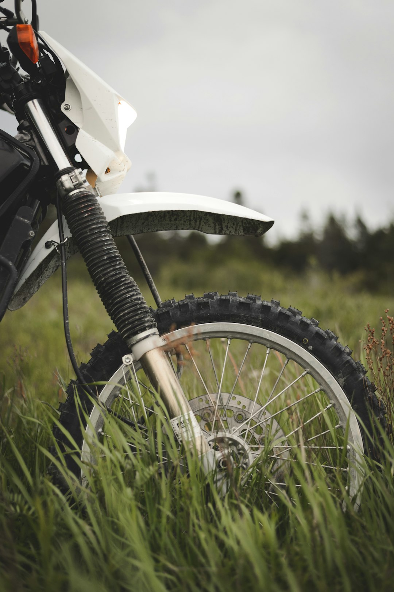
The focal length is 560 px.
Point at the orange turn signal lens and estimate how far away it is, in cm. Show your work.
Position in the image: (28, 42)
Opposite edges: (21, 24), (36, 62)
Size in the image = √((36 - 21)² + (62 - 24)²) = 41 px
True size ≈ 8.0 cm
Distance = focal length · true size / size in the image = 560 · 8.0 / 41 = 109.3 cm
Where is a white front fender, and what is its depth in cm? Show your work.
Position in the image: (140, 223)
Opposite edges: (28, 260), (264, 215)
Size in the image = √((264 - 28)² + (260 - 215)²) = 240 px
True size ≈ 50.9 cm
Distance = focal length · true size / size in the image = 560 · 50.9 / 240 = 118.8 cm
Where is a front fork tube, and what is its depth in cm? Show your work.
Position in the image: (116, 286)
Opposite edges: (28, 102), (208, 469)
Size in the image = √((208 - 28)² + (469 - 102)²) = 409 px
True size ≈ 79.9 cm
Distance = focal length · true size / size in the image = 560 · 79.9 / 409 = 109.4 cm
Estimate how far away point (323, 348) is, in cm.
111.1
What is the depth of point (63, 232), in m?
1.160
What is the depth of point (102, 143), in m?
1.163
